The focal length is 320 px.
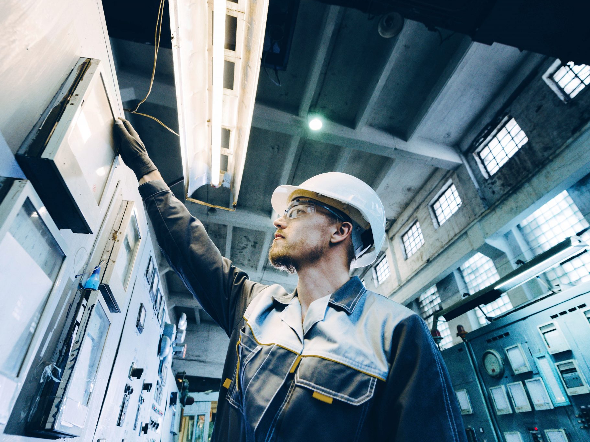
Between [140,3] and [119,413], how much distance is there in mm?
3848

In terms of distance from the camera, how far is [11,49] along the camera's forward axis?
3.61 feet

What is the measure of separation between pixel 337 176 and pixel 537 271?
11.4 feet

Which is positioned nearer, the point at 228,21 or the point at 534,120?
the point at 228,21

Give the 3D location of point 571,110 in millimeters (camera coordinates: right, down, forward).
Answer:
(4146, -1652, 4593)

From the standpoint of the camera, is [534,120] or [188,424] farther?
[188,424]

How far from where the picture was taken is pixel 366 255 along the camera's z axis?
235cm

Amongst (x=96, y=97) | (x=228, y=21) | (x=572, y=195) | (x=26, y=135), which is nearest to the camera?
(x=26, y=135)

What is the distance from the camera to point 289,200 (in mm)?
2253

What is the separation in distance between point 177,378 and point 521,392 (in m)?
8.60

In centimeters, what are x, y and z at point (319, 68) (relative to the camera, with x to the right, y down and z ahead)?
(40, -239, 501)

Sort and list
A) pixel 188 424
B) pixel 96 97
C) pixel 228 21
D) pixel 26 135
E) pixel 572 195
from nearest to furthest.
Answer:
pixel 26 135 < pixel 96 97 < pixel 228 21 < pixel 572 195 < pixel 188 424

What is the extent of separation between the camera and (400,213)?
8962 mm

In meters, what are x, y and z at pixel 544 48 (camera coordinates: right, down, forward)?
(3.18, -2.19, 3.91)

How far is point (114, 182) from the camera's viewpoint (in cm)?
209

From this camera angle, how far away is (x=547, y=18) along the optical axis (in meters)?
3.63

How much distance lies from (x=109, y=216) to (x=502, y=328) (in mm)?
4511

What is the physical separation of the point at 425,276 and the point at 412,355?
6.80 meters

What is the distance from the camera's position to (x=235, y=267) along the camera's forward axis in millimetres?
1814

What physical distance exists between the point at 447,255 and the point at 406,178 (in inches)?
83.7

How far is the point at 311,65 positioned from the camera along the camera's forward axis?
5346mm

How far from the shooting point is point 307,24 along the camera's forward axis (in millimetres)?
4949

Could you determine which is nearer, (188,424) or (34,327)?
(34,327)
